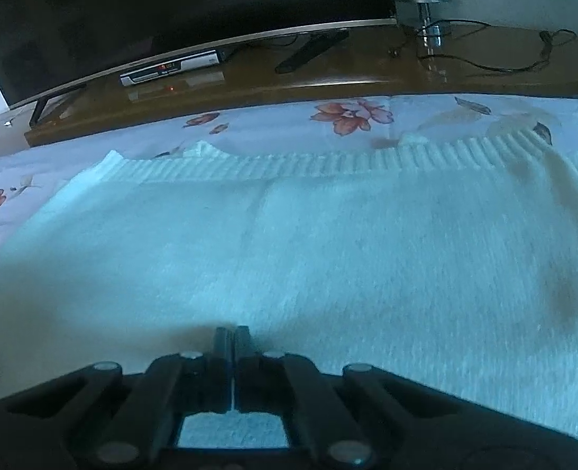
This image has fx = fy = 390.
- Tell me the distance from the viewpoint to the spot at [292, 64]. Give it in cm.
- Approximately 70 centimetres
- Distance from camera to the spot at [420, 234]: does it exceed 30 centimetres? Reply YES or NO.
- NO
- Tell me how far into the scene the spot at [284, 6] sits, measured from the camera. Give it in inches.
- Approximately 27 inches
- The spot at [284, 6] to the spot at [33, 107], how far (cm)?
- Approximately 100 centimetres
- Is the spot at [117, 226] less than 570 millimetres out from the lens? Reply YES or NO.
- YES
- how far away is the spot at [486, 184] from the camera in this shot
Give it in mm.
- Approximately 206 millimetres
